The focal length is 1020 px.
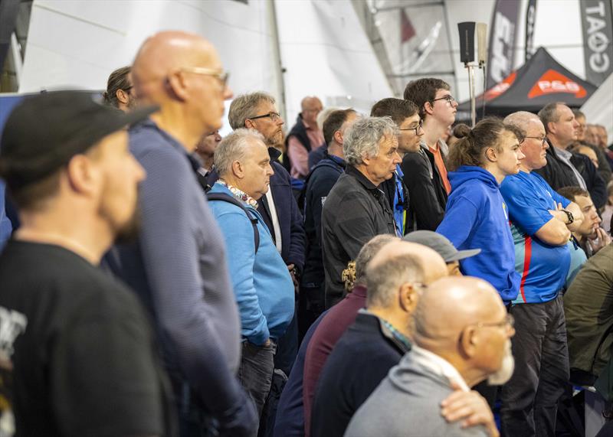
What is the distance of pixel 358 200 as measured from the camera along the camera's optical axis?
497 cm

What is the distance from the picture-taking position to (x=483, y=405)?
2635 mm

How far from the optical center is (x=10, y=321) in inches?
69.9

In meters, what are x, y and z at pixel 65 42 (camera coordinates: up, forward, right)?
(1.47, 8.53, -2.02)

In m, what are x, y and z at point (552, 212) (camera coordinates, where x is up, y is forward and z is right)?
(0.03, 5.64, 1.36)

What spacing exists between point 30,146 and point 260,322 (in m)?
2.36

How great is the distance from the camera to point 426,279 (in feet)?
10.5

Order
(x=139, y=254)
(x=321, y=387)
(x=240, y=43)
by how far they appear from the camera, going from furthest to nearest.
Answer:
(x=240, y=43), (x=321, y=387), (x=139, y=254)

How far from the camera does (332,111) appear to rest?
268 inches

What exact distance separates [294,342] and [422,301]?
2.68m

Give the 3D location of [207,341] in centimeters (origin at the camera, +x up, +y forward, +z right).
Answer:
(-28, 235, -23)

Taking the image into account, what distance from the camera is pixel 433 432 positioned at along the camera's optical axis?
257cm

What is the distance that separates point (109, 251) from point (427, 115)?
12.7 ft

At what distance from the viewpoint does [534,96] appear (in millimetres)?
14023

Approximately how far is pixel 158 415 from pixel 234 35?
8528 millimetres

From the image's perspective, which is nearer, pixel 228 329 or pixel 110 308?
pixel 110 308

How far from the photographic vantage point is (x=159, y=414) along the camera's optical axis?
5.90 feet

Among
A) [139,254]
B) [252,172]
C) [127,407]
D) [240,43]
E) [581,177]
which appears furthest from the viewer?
[240,43]

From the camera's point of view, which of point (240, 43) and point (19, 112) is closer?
point (19, 112)

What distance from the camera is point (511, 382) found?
209 inches

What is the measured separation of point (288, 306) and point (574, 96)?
10527 millimetres

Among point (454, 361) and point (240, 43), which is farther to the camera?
point (240, 43)

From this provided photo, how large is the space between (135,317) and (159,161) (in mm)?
724
